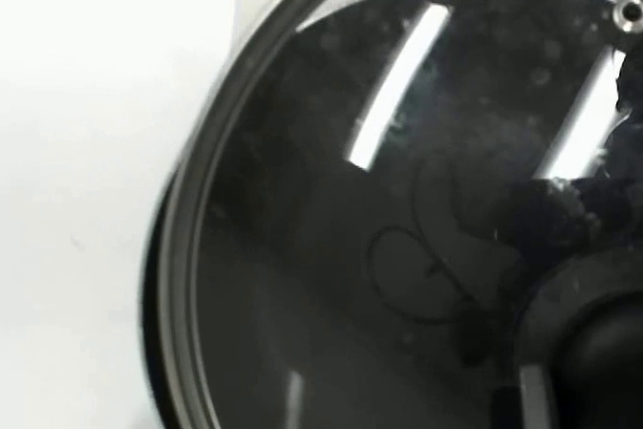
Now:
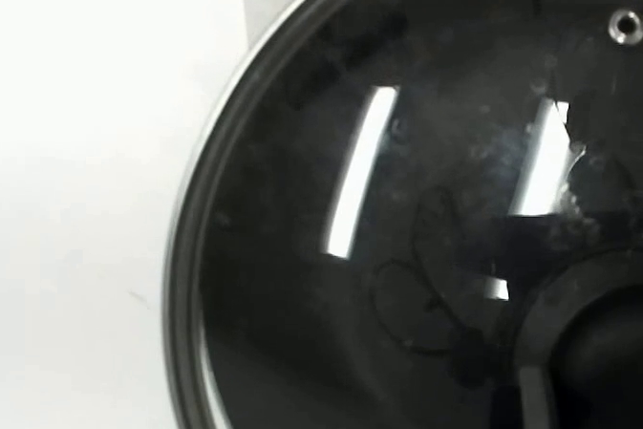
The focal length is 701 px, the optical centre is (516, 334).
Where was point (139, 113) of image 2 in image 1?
[119, 83]
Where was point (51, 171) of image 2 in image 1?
[22, 115]
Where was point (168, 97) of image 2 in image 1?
[149, 76]
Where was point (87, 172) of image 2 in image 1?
[57, 123]
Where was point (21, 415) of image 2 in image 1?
out of view
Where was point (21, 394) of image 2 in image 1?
out of view
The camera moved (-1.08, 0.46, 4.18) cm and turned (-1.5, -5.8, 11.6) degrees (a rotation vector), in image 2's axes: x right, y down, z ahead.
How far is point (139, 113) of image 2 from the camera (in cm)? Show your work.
Same point in image 1: (119, 83)
Lens distortion: small
Corrected for the turn = (119, 83) rotated by (1.5, 5.8, -11.6) degrees = (164, 151)
Shift in y = 151 − 113 = 38 px
Pixels from centre = 151 − 334 = -183 px
Depth = (focal length × move down − pixels from centre × move ahead) ÷ shift = (701 × 0.46 − (-183) × 4.18) ÷ 38 = (322.46 − (-764.94)) ÷ 38 = 1087.4 ÷ 38 = 28.6 cm
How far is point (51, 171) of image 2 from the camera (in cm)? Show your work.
Same point in image 1: (22, 115)
Lens distortion: small
Corrected for the turn = (22, 115) rotated by (1.5, 5.8, -11.6) degrees = (86, 201)
Shift in x = 86 − 51 = 35 px
Pixels from centre = 86 − 516 = -430 px
Depth = (focal length × move right − pixels from centre × move ahead) ÷ shift = (701 × (-1.08) − (-430) × 4.18) ÷ 35 = (-757.08 − (-1797.4)) ÷ 35 = 1040.32 ÷ 35 = 29.7 cm
